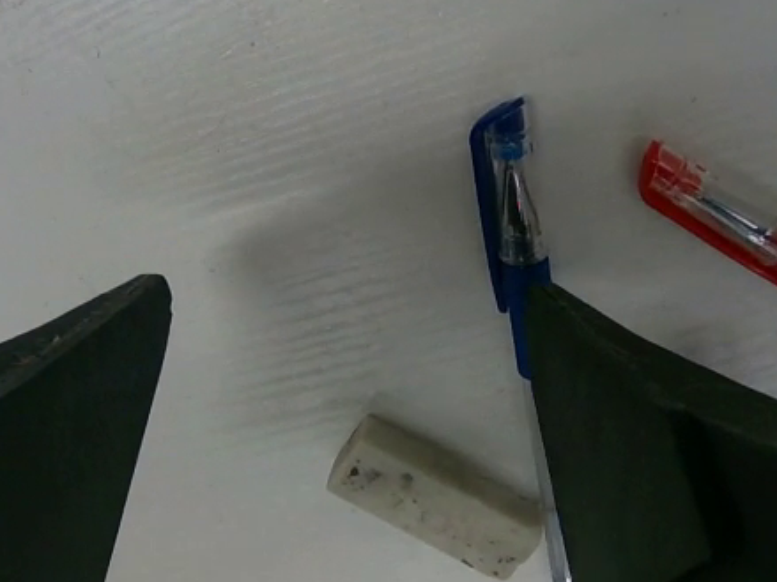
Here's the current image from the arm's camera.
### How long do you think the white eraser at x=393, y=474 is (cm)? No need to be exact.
Roughly 6 centimeters.

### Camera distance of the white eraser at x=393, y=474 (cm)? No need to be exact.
Looks like 17 centimeters.

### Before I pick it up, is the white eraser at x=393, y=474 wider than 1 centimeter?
Yep.

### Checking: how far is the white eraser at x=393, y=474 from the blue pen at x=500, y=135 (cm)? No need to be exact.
Straight line: 9 centimeters.

